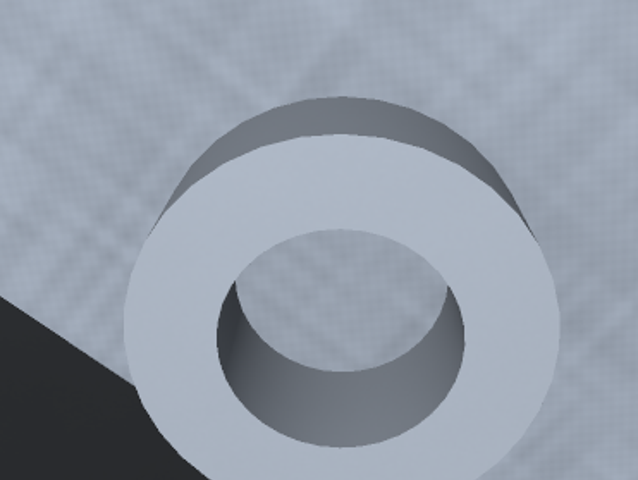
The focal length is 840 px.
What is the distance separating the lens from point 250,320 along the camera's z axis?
5.10 inches

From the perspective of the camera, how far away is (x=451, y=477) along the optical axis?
11.6cm

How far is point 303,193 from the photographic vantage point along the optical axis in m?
0.101

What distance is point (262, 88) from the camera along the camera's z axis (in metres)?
0.115

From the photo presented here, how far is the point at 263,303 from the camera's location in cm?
12.8

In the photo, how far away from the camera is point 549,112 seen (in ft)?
0.378

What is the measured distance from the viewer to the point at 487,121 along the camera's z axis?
0.116 metres
